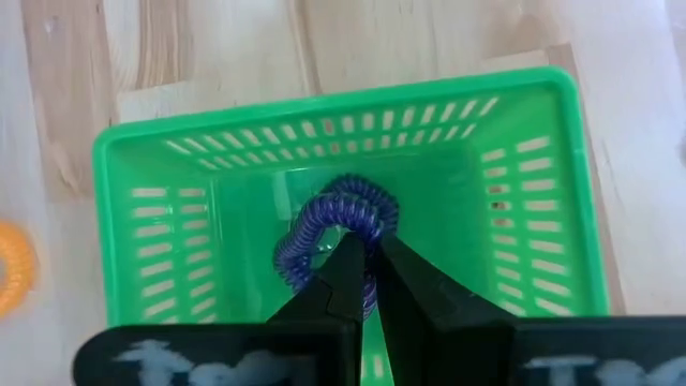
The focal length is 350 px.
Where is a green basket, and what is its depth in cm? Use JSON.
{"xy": [467, 143], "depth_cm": 15.2}
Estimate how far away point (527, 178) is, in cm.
12.4
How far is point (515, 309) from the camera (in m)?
0.142
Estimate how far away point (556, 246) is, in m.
0.114
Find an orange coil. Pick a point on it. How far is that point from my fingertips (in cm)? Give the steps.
Where the fingertips would meet: pixel (375, 250), depth ≈ 10.9 cm
Orange coil: pixel (17, 278), depth ≈ 16.8 cm
Ahead = object depth - fingertip depth = 16.8 - 10.9 = 5.9 cm
Right of the fingertips ≈ -16.8 cm
Down from the fingertips ≈ 2.4 cm
Total distance = √(ahead² + right² + down²) = √(5.9² + (-16.8)² + 2.4²) = 18.0 cm
